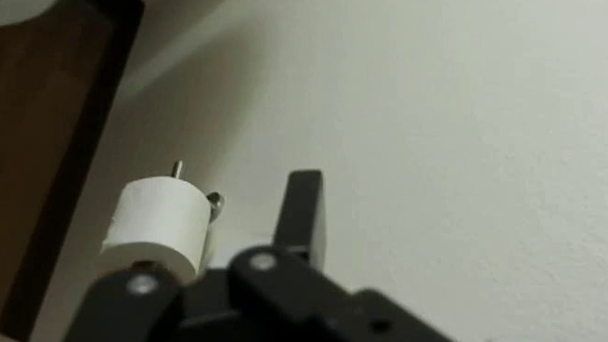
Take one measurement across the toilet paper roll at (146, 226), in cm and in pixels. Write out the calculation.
Real size ≈ 11.6 cm
Endpoints: (111, 222), (206, 235)
Apparent size = √((206 - 111)² + (235 - 222)²) = 96 px
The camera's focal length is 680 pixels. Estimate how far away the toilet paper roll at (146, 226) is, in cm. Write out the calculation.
Distance = focal length · real size / apparent size = 680 · 11.6 / 96 = 82.2 cm
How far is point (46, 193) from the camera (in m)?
1.34
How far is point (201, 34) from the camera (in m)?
1.43
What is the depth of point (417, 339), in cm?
8.8
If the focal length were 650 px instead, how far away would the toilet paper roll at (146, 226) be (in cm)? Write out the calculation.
Distance = focal length · real size / apparent size = 650 · 11.6 / 96 = 78.5 cm
